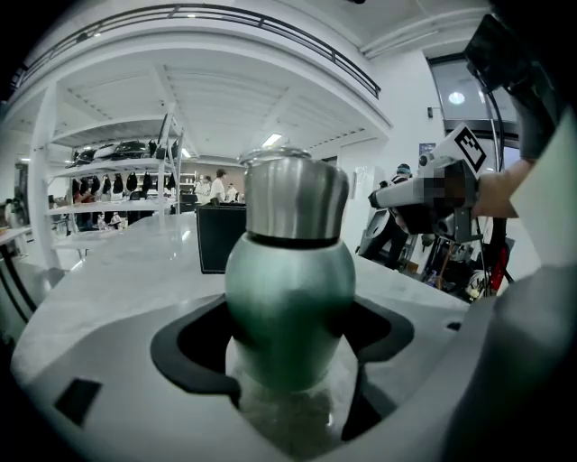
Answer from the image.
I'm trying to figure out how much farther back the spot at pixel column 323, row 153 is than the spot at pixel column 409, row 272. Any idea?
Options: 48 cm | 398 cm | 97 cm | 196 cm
196 cm
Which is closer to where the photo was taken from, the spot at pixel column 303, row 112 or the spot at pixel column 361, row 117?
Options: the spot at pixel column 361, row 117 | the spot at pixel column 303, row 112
the spot at pixel column 361, row 117
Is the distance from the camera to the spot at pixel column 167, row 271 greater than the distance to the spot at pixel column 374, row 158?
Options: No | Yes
No
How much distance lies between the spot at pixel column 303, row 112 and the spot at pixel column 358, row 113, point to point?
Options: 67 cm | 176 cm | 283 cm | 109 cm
109 cm
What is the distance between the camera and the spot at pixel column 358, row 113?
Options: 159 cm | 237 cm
159 cm
